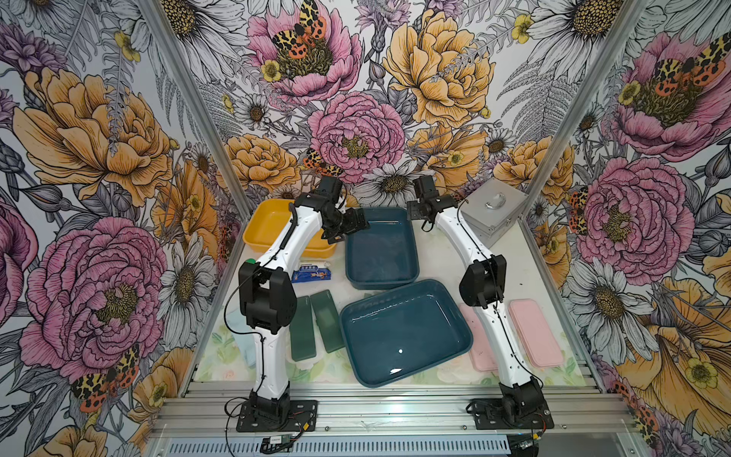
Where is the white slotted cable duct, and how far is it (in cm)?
(302, 447), 71.8 cm
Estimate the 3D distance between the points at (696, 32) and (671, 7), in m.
0.106
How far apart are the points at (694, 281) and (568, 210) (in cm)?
43.4
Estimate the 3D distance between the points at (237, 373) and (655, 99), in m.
1.288
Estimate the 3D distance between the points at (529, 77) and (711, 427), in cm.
93.6
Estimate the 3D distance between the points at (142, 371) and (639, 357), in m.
1.238
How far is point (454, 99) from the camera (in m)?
0.923
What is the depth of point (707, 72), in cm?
57.9
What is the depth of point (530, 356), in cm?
83.6
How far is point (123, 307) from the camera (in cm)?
65.2
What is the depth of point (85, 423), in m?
0.566
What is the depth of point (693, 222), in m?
0.611
